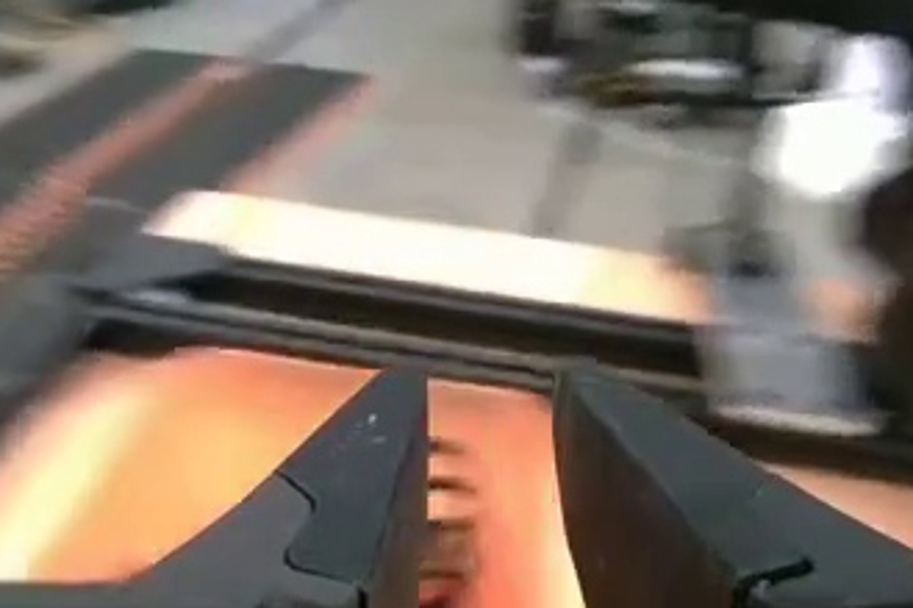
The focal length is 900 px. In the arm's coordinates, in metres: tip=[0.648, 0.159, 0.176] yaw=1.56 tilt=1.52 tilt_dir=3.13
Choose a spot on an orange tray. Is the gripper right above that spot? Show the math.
Orange tray: at (151, 473)
Spot straight below the gripper: below the image
Offset right in the image ≈ -0.083 m
Offset up in the image ≈ 0.136 m
Image right, in the arm's axes = (cos(yaw), sin(yaw)) = (cos(1.56), sin(1.56)) = (0.011, 1.000)
Image up, in the arm's axes = (-sin(yaw), cos(yaw)) = (-1.000, 0.011)
Move = offset right × image right + offset up × image up = -0.083 × (0.011, 1.000) + 0.136 × (-1.000, 0.011) = (-0.137, -0.082) m
New position = tip + move = (0.648, 0.159) + (-0.137, -0.082) = (0.511, 0.077) m
Length of the move = √((-0.137)² + (-0.082)²) = 0.160 m
Lined up (within 0.02 m)? 0.160 ≥ 0.02, so no
